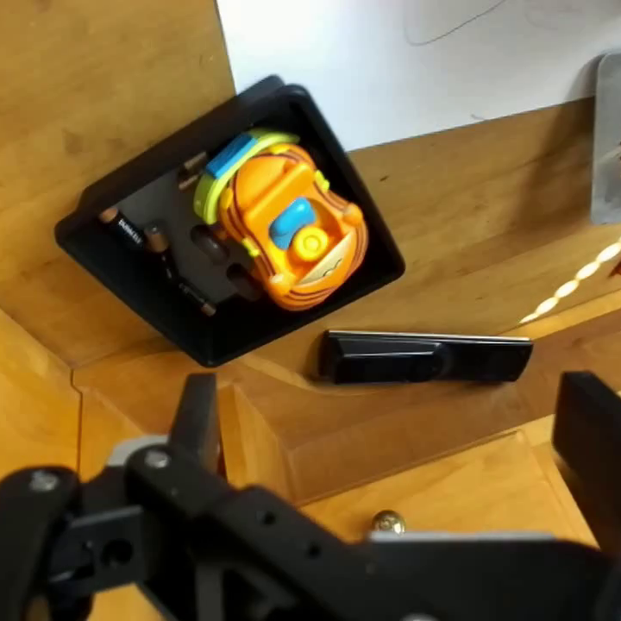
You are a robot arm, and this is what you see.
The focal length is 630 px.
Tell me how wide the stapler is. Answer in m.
0.045 meters.
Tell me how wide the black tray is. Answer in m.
0.171 meters.
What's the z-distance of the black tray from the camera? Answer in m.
0.484 meters.
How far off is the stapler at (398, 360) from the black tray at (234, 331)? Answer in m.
0.160 meters.
